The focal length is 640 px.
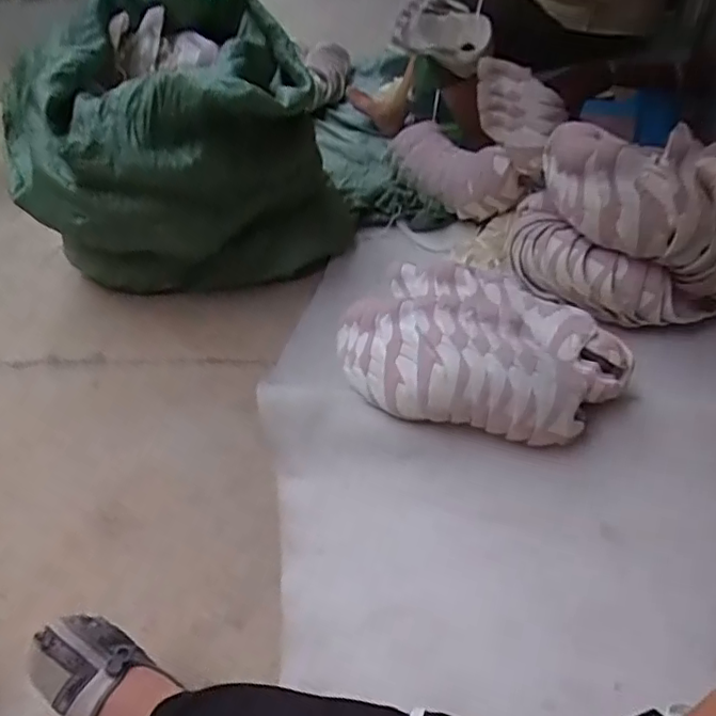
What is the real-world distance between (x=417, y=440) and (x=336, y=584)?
0.26m

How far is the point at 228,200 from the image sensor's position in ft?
4.08

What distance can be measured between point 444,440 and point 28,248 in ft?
4.17

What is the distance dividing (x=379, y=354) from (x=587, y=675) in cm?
51.0

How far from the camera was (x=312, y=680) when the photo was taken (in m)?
0.74

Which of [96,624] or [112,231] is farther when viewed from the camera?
[112,231]

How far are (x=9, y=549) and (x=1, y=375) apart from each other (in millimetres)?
466

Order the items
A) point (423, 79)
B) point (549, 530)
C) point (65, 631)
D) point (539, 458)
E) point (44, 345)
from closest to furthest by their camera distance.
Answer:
1. point (65, 631)
2. point (549, 530)
3. point (539, 458)
4. point (44, 345)
5. point (423, 79)

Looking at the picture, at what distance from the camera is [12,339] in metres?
1.30

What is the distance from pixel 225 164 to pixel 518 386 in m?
0.72

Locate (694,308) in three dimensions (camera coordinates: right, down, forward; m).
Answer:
(0.625, -0.091, 1.175)

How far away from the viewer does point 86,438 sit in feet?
3.56

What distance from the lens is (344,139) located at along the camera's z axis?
2.15 m

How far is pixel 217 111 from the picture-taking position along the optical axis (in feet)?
3.72

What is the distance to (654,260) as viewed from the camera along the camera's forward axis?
1.10 m

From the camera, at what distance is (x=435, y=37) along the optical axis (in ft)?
4.87

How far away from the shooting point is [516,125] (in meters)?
1.37

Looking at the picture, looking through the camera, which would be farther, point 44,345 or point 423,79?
point 423,79

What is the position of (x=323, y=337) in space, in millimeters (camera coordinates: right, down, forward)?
(-72, -43, 1346)

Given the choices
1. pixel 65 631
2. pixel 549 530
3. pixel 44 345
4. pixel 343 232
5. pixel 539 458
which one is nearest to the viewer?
pixel 65 631

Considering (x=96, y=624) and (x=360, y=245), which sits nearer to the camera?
(x=96, y=624)

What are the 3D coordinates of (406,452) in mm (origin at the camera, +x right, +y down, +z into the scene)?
(72, 142, 952)

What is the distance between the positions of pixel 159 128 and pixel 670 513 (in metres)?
1.03
